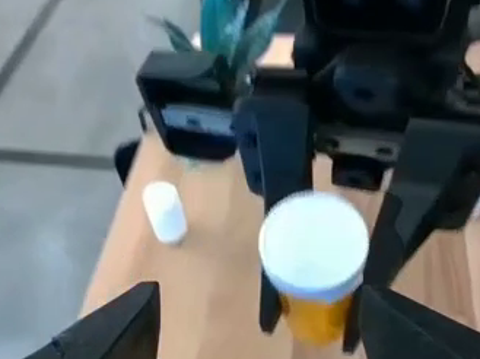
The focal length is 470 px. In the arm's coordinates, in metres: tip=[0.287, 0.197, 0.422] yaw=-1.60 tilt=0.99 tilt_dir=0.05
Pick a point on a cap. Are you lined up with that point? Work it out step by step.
Cap: at (312, 242)
Spot straight below the gripper: below the picture
Gap right in the picture ≈ 0.011 m
Gap up in the picture ≈ 0.014 m
Picture right, in the arm's axes = (cos(yaw), sin(yaw)) = (cos(-1.60), sin(-1.60)) = (-0.029, -1.000)
Picture up, in the arm's axes = (-sin(yaw), cos(yaw)) = (1.000, -0.029)
Move = gap right × picture right + gap up × picture up = 0.011 × (-0.029, -1.000) + 0.014 × (1.000, -0.029) = (0.014, -0.011) m
Goal = tip + move = (0.287, 0.197) + (0.014, -0.011) = (0.301, 0.186) m
Length of the move = √(0.014² + (-0.011)²) = 0.018 m
Lined up (within 0.02 m)? 0.018 < 0.02, so yes
